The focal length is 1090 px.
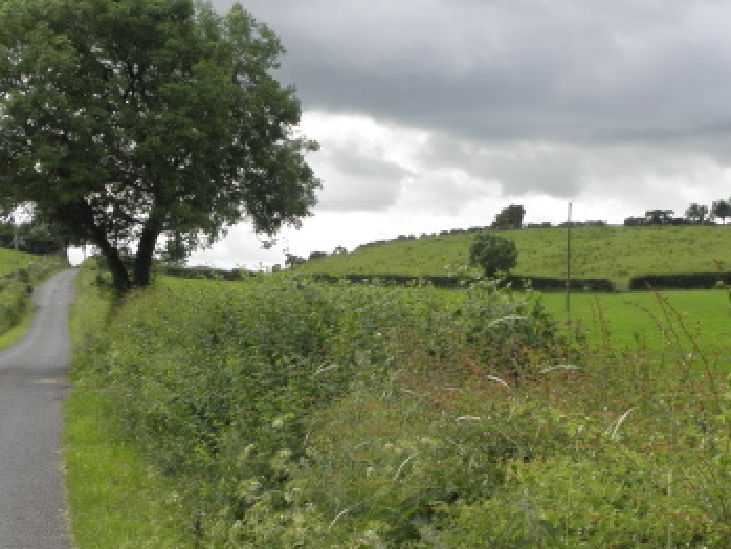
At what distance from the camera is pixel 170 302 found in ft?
68.8

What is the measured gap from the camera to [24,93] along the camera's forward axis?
107 ft

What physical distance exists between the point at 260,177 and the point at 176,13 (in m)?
6.49

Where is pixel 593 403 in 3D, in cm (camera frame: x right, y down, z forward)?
(126, 72, 613)

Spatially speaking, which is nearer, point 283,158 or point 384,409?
point 384,409

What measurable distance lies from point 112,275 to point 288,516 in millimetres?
35311

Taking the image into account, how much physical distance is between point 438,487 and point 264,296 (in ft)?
27.3

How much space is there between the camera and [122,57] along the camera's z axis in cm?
3574

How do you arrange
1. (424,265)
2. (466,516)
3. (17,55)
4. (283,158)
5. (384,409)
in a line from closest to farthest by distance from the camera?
1. (466,516)
2. (384,409)
3. (17,55)
4. (283,158)
5. (424,265)

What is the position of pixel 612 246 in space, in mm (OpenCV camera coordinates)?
(16323, -1794, 74207)

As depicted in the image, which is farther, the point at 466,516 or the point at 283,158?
the point at 283,158

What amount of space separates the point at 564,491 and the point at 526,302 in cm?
511

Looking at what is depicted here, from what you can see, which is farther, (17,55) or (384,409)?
(17,55)

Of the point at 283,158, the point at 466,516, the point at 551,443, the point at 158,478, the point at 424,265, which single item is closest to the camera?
the point at 466,516

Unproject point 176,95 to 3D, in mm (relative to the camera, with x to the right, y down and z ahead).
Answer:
(-5906, -5587, 34073)

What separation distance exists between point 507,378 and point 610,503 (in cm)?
367

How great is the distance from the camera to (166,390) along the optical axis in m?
14.1

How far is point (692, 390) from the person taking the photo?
205 inches

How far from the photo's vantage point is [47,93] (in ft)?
107

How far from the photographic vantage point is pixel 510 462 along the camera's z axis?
511 centimetres

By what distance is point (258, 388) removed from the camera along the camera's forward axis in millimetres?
10954

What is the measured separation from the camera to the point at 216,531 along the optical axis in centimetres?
877

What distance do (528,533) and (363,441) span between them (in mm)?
2862
